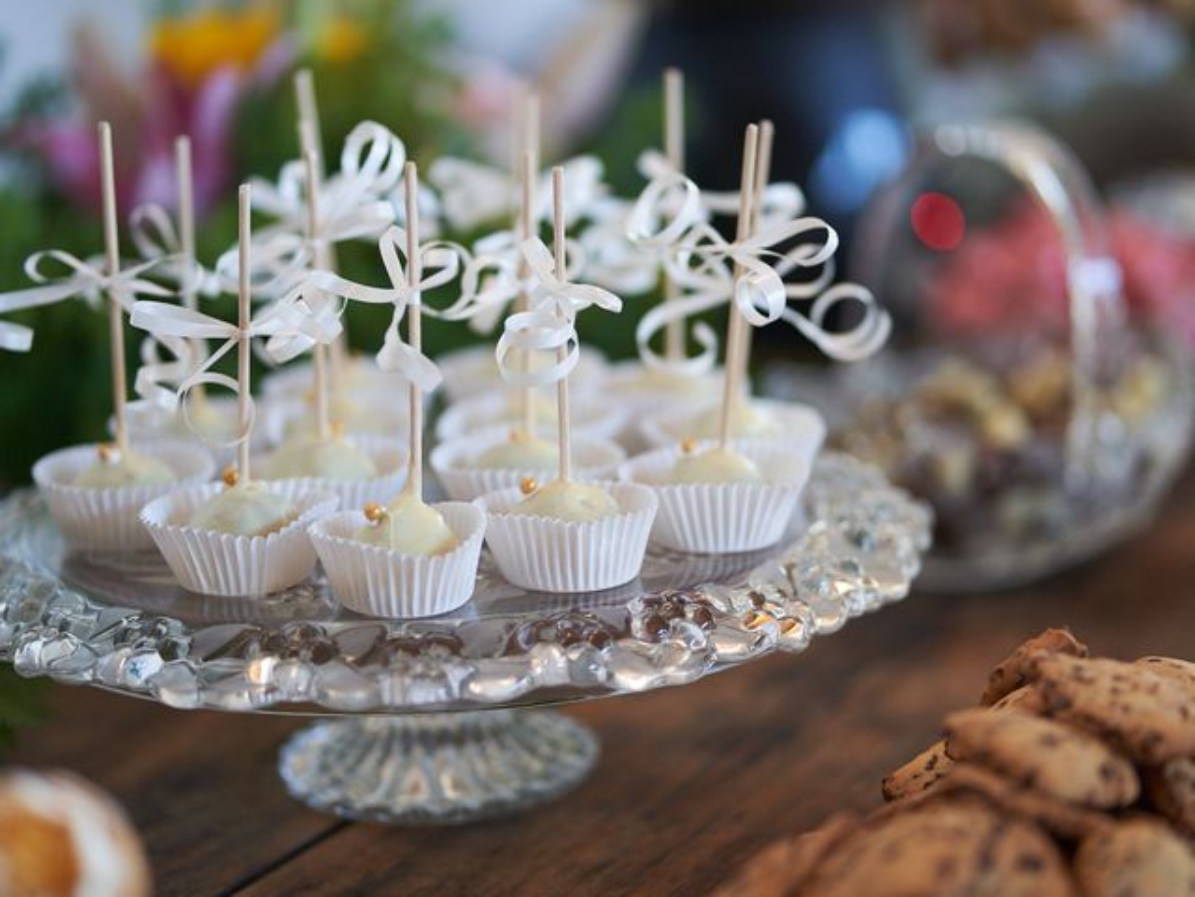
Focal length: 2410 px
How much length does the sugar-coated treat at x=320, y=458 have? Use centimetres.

3.0 cm

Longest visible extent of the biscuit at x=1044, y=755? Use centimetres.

4.5 cm

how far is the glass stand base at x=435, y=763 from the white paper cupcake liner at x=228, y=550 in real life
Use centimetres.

11.9 cm

